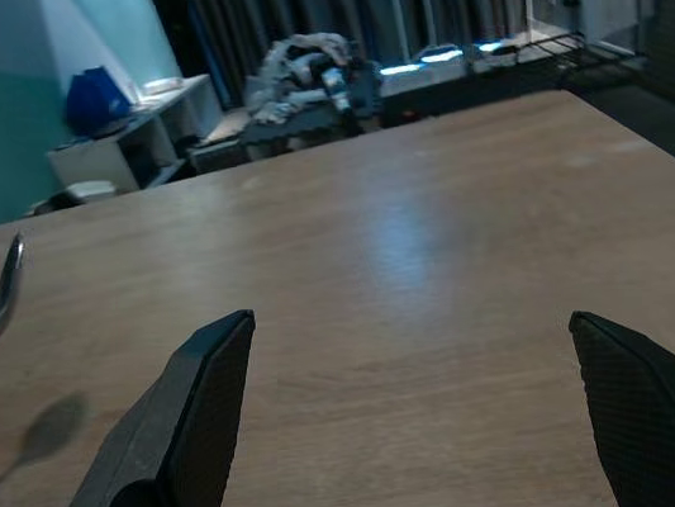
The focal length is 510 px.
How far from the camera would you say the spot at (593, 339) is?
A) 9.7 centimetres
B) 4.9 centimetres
A

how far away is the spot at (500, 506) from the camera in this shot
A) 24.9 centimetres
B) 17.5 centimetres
B

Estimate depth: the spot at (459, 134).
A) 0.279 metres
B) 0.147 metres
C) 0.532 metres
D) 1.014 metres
C

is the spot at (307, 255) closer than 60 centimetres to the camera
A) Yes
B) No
A

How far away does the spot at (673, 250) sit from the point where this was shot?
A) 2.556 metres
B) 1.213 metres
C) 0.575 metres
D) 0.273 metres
D

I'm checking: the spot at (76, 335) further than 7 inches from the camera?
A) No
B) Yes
B

